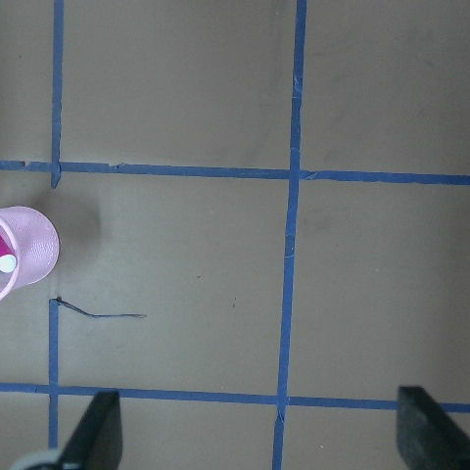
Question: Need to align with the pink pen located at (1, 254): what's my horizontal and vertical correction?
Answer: 20.2 cm left, 1.6 cm up

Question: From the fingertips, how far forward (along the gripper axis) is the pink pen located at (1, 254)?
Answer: Approximately 23.4 cm

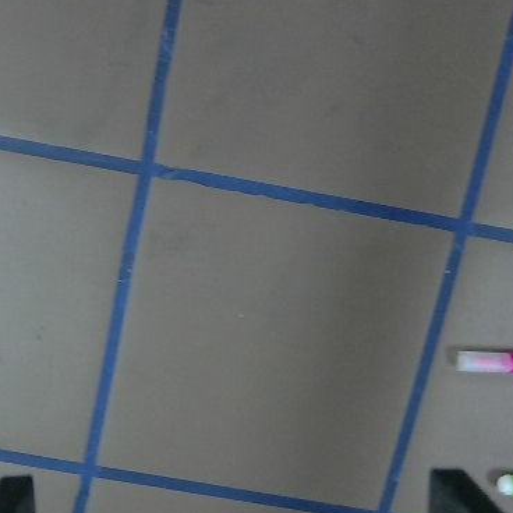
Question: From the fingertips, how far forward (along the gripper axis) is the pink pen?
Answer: Approximately 32.7 cm

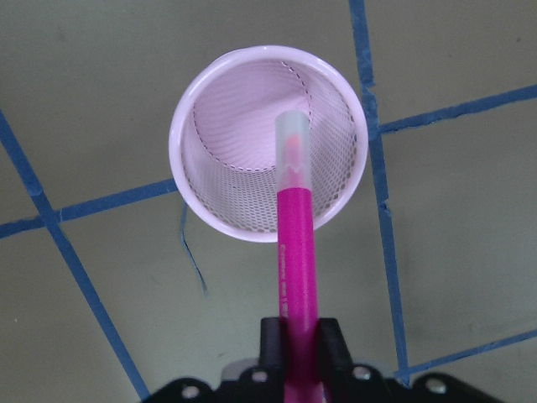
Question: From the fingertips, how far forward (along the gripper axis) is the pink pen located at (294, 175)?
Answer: Approximately 2.0 cm

